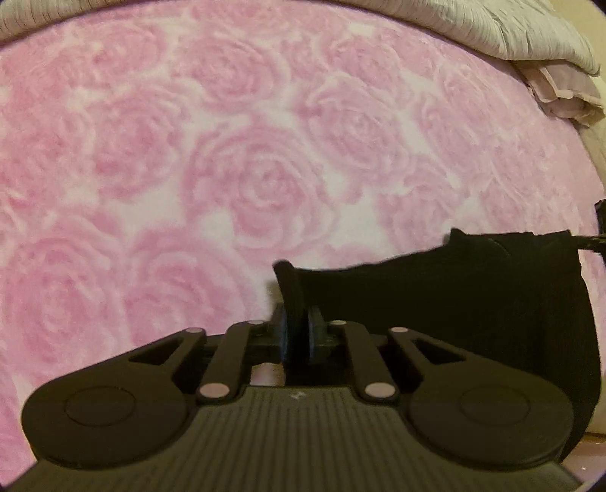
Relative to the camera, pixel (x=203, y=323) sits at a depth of 16.7 centimetres.
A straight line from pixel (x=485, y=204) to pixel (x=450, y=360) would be 27.9 centimetres long.
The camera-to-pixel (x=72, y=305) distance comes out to 14.2 centimetres.
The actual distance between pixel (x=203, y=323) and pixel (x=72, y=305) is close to 9.9 centimetres.
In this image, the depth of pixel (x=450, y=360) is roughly 7.6 centimetres.
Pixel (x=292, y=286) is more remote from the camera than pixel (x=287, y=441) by 11.8 centimetres.
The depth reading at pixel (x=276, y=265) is 18.3 centimetres.
